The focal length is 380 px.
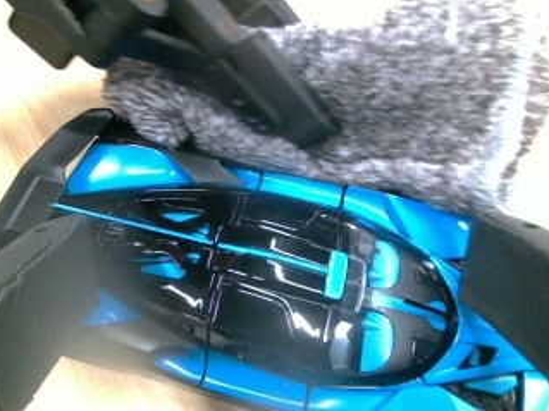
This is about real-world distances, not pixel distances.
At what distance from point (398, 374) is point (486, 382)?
0.067 ft

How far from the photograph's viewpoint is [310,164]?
11.0 cm

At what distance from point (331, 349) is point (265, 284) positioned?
2.1 cm

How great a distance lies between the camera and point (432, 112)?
0.10 metres

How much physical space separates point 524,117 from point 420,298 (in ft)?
0.17

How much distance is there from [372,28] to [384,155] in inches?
1.33

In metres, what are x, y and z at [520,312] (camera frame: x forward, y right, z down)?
(0.072, 0.045, 0.020)

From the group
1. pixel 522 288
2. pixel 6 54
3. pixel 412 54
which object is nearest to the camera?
pixel 522 288

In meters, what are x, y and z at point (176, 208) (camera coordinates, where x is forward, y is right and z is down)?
(0.099, -0.026, 0.001)

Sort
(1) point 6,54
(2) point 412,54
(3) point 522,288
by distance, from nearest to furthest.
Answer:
(3) point 522,288
(2) point 412,54
(1) point 6,54

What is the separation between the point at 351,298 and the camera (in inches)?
3.49

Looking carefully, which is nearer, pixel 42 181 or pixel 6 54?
pixel 42 181

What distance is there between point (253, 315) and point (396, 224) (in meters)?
0.05

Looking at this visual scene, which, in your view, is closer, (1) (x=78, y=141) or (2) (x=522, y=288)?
(2) (x=522, y=288)

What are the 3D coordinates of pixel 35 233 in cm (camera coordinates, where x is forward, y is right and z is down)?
(6.8, -4.6, 0.5)

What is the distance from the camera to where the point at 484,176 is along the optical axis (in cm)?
10.0

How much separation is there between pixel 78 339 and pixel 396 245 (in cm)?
8.5

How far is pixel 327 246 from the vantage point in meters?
0.09

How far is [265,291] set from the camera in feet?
0.28

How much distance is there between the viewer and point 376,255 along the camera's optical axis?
0.329 ft

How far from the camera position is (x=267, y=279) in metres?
0.09

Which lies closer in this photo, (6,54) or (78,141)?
(78,141)

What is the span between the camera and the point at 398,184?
108mm
